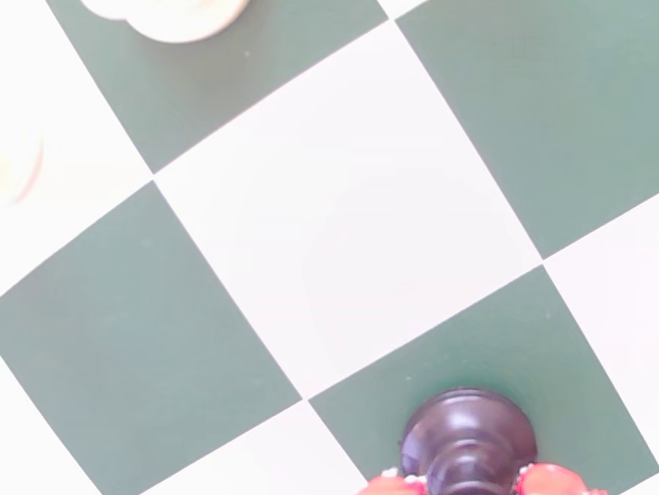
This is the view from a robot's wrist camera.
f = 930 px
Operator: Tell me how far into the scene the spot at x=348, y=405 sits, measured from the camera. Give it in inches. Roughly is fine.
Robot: 5 inches
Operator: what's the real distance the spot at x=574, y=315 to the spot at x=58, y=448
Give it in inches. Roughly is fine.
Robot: 3 inches
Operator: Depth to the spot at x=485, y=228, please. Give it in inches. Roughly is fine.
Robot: 5 inches
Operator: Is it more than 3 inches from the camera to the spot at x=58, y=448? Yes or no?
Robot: yes
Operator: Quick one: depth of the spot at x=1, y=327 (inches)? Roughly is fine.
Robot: 5 inches
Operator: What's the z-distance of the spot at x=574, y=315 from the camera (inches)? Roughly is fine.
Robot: 5 inches
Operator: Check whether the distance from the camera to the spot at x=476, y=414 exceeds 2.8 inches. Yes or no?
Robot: yes
